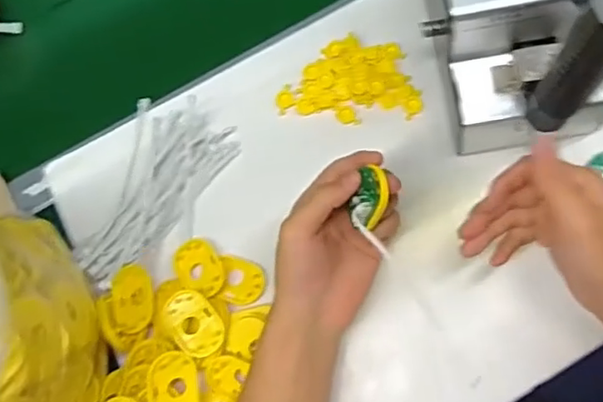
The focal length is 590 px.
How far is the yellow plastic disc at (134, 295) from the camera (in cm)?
49.0
